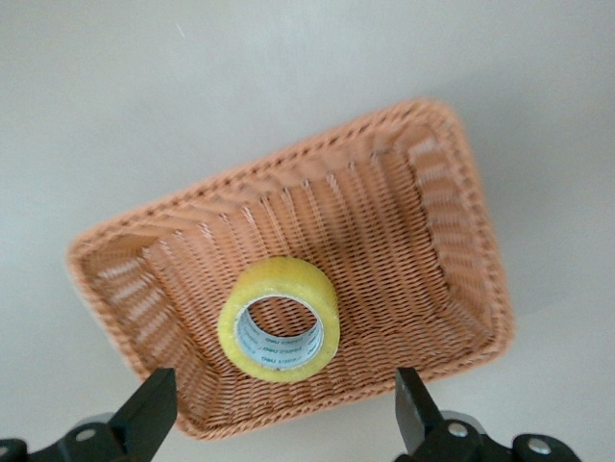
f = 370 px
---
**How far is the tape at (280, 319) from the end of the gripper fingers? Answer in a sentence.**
Right now, the tape at (280, 319) is 23.0 centimetres from the gripper tips.

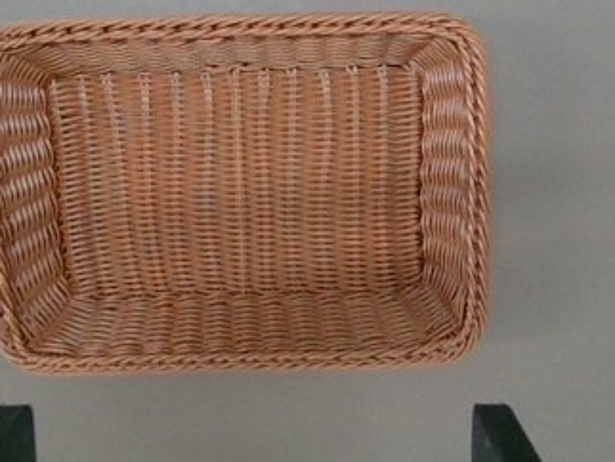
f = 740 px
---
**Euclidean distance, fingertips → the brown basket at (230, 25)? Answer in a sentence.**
The brown basket at (230, 25) lies roughly 34.5 centimetres from the fingertips.

